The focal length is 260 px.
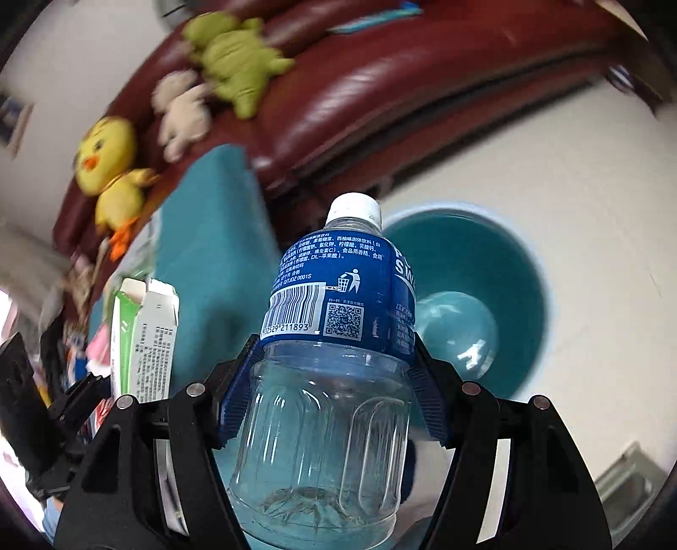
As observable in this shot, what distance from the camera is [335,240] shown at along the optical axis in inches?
3.70

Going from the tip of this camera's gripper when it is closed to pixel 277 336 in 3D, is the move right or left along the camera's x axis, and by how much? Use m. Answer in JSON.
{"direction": "left", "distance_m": 0.020}

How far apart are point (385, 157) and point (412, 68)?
0.251 meters

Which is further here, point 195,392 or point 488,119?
point 488,119

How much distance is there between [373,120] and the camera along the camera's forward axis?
50.3 centimetres

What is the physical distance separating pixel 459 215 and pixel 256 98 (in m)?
0.680

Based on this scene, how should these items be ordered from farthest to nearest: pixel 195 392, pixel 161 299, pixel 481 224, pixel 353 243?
pixel 481 224, pixel 161 299, pixel 353 243, pixel 195 392

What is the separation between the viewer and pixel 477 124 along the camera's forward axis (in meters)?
0.581

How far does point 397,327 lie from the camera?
85 millimetres

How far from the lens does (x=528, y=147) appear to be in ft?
2.025

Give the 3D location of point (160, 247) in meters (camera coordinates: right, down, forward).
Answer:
(-0.331, -0.050, 0.416)

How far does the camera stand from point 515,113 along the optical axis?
67.1 cm

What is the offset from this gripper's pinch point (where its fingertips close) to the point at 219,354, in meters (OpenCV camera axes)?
(-0.117, 0.046, 0.108)

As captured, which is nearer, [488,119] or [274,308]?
[274,308]

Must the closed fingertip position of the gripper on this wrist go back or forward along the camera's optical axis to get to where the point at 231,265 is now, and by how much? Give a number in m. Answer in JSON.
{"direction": "forward", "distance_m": 0.147}

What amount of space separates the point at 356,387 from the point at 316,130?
0.546 metres

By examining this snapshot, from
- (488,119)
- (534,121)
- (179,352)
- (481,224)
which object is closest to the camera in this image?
(481,224)

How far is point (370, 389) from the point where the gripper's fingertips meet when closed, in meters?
0.054

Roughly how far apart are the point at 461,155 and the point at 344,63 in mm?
484

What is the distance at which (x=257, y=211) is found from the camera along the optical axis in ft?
1.248

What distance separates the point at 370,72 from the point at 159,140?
0.875 meters

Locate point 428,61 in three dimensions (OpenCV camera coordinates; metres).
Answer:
(0.214, -0.479, 0.416)

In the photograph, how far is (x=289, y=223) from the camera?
73.9 cm

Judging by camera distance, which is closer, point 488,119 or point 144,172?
point 488,119

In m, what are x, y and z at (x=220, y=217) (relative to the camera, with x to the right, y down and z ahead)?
(-0.153, -0.075, 0.321)

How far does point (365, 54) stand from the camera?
18.34 inches

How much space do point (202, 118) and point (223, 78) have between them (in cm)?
14.7
